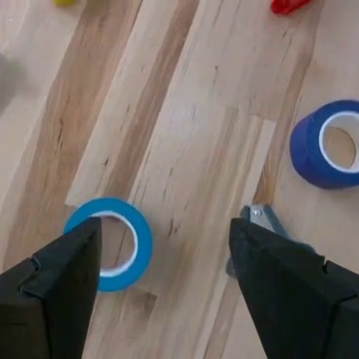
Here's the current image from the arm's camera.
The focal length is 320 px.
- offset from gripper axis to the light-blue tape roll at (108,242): Left: 1.3 in / down: 2.7 in
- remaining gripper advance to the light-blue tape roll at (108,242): 4.5 in
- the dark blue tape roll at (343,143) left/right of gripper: Right
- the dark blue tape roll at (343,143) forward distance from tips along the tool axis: 5.7 in
